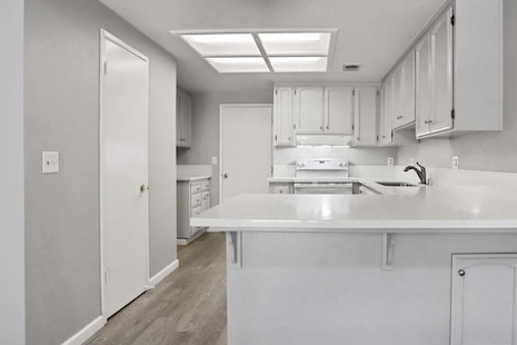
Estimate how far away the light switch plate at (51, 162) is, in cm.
196.7
